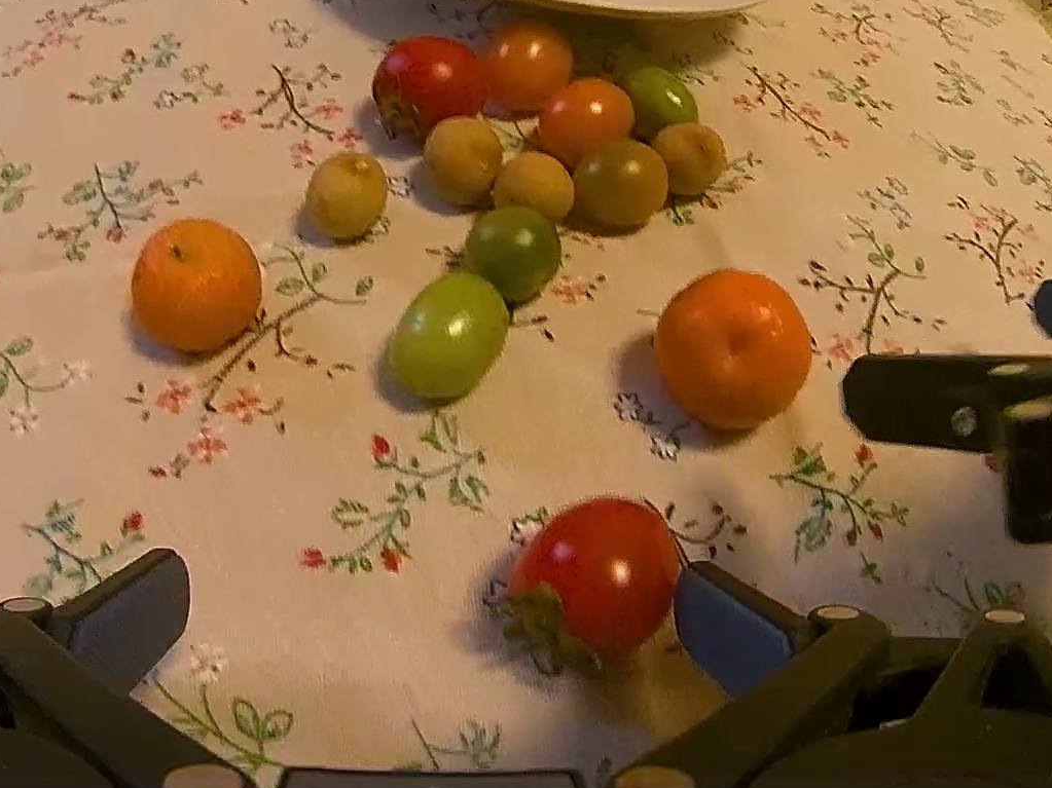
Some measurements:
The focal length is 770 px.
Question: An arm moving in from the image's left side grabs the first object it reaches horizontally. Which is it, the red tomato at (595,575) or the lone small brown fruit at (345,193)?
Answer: the lone small brown fruit

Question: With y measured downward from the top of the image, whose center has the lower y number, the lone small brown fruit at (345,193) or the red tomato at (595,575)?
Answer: the lone small brown fruit

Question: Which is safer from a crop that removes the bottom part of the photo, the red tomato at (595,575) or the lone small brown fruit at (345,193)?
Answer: the lone small brown fruit

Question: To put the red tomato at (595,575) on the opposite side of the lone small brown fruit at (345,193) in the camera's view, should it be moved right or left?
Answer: left

